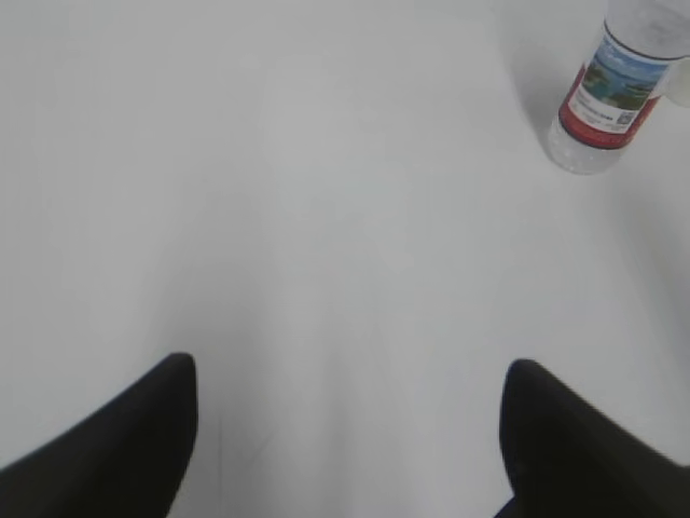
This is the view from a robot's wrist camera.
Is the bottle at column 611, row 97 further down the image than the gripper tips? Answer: No.
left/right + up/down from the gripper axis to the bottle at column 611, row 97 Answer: It's 18.6 centimeters right and 3.2 centimeters up.
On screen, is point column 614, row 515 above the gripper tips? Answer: No.
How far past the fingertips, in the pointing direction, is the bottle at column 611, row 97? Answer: 29.2 centimeters.
